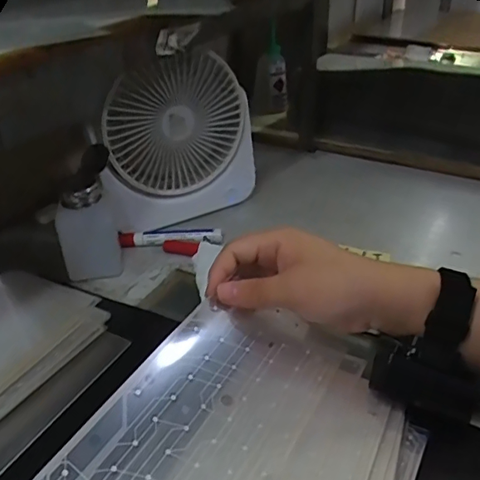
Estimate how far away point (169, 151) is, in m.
0.536
